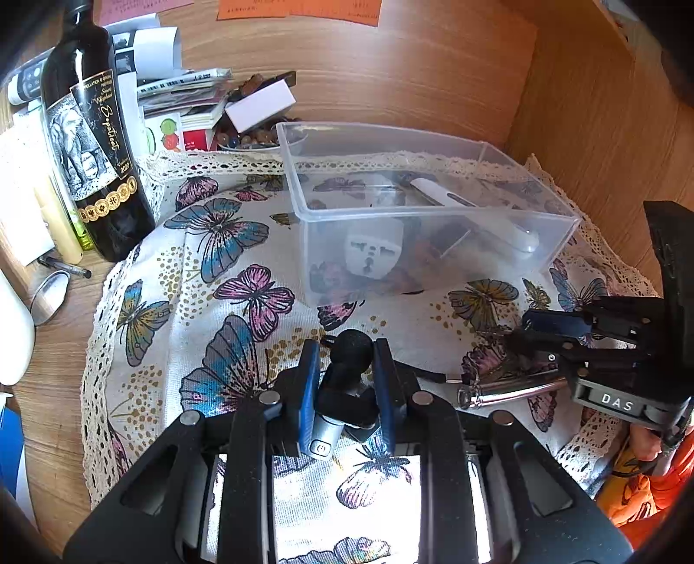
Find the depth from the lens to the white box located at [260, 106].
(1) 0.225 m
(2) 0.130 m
1
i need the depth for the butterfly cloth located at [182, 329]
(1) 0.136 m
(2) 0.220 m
1
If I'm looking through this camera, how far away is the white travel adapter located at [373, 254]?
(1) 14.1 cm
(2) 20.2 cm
1
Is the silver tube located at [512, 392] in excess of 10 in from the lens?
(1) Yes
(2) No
2
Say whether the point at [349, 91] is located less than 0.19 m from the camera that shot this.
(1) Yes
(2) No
2
